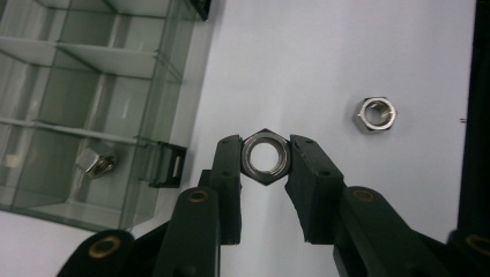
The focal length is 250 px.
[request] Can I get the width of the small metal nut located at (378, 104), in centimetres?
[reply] approx. 2.3 centimetres
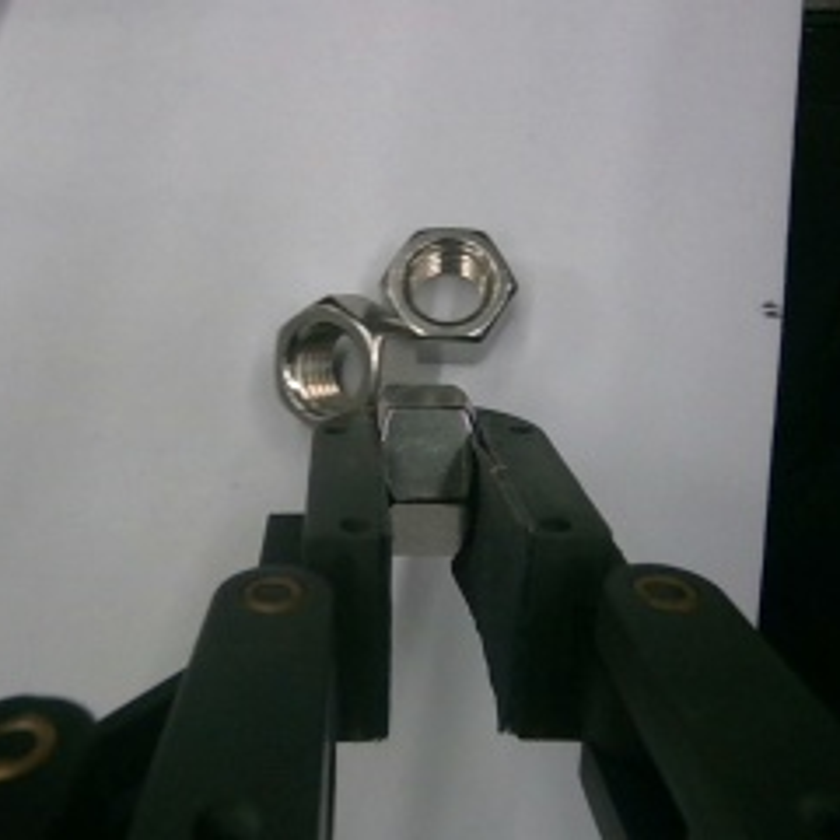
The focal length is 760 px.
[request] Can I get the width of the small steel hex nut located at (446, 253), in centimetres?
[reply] approx. 2.0 centimetres
